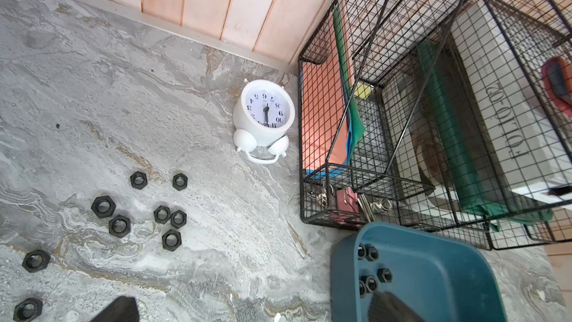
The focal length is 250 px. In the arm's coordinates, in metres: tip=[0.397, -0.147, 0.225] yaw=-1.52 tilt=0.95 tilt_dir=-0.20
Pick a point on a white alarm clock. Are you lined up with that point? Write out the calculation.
White alarm clock: at (267, 107)
Where the gripper would land if lowered straight down: (191, 292)
Error right in the picture ≈ 0.082 m
Error up in the picture ≈ 0.228 m
Picture right, in the arm's axes = (cos(yaw), sin(yaw)) = (cos(-1.52), sin(-1.52)) = (0.051, -0.999)
Picture up, in the arm's axes = (-sin(yaw), cos(yaw)) = (0.999, 0.051)
Move = error right * picture right + error up * picture up = 0.082 * (0.051, -0.999) + 0.228 * (0.999, 0.051) = (0.232, -0.070) m
New position = tip + move = (0.397, -0.147) + (0.232, -0.070) = (0.629, -0.217) m
Length of the move = sqrt(0.232^2 + (-0.070)^2) = 0.242 m
Lined up (within 0.02 m)? 0.242 >= 0.02, so no
